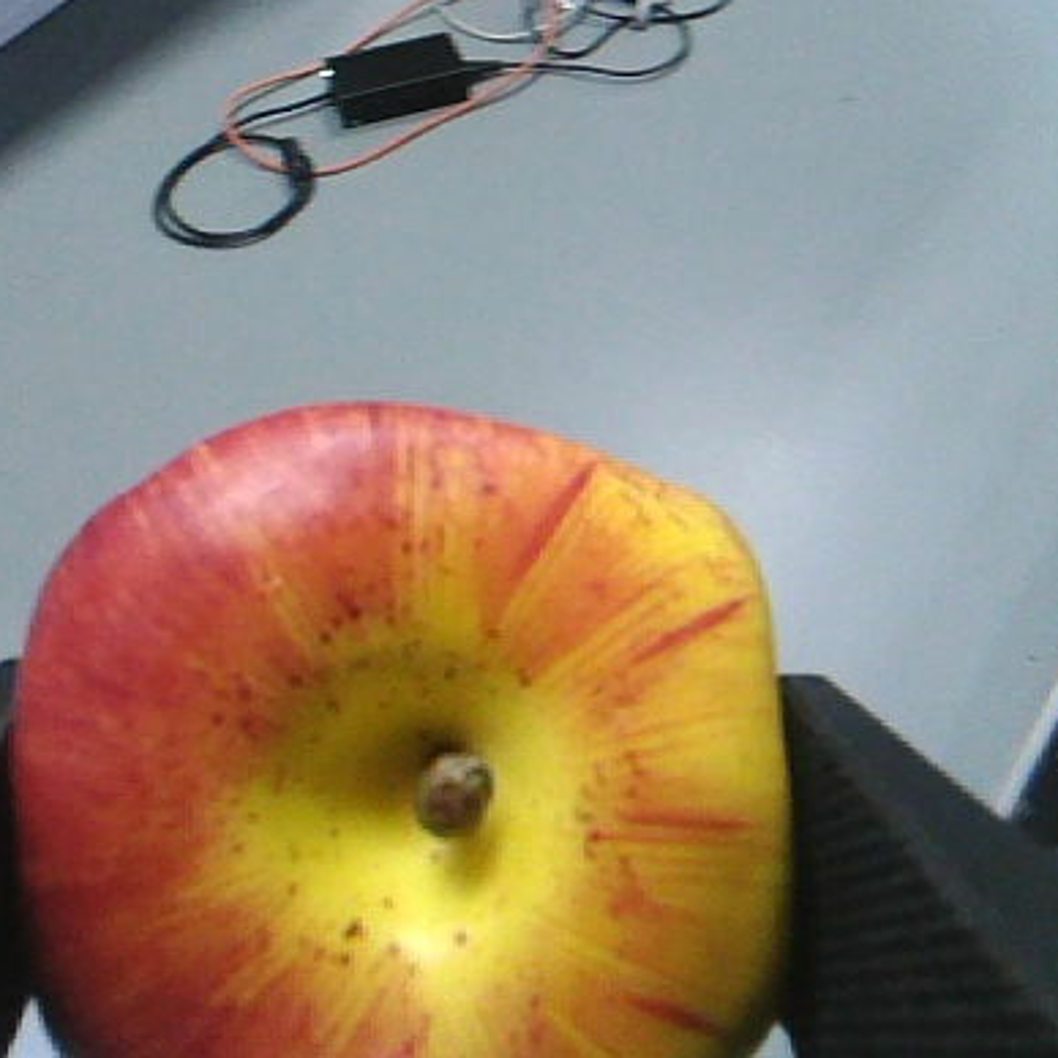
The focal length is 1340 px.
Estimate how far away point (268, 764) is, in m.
0.12
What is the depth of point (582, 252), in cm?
158.6
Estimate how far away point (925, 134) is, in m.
1.69
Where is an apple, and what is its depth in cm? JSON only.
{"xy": [402, 773], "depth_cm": 10.3}
